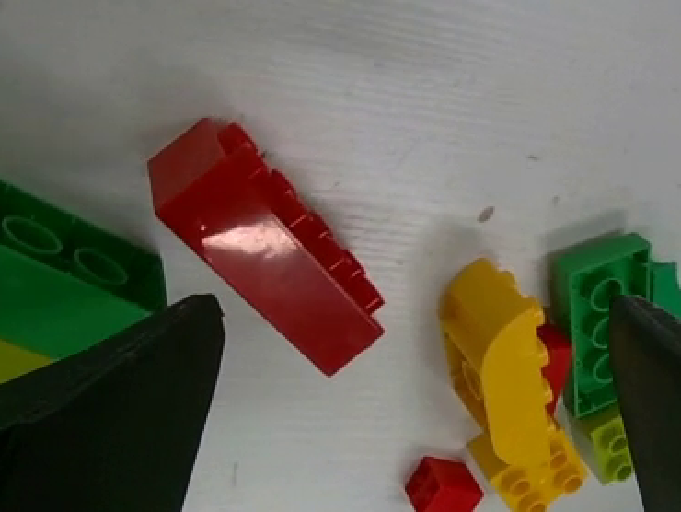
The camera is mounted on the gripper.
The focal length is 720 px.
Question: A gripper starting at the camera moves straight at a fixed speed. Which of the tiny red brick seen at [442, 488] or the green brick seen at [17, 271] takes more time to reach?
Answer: the tiny red brick

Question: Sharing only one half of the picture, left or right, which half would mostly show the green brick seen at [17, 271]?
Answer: left

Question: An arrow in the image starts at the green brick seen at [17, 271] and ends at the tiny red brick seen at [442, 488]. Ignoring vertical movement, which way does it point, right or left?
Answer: right

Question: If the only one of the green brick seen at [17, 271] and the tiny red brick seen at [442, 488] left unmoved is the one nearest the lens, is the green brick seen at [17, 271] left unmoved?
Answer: yes

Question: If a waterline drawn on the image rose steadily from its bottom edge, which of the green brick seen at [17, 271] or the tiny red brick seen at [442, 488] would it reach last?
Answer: the green brick

